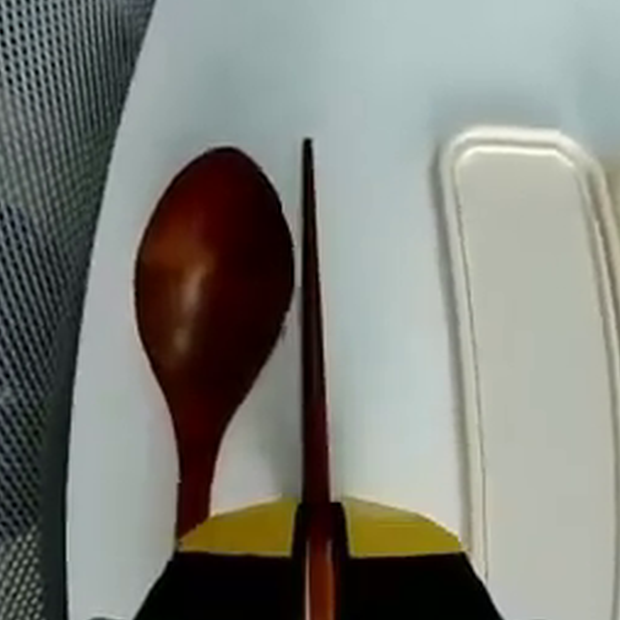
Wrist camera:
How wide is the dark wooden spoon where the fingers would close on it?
0.033m
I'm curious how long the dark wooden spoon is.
0.082m
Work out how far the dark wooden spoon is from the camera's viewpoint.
0.126m
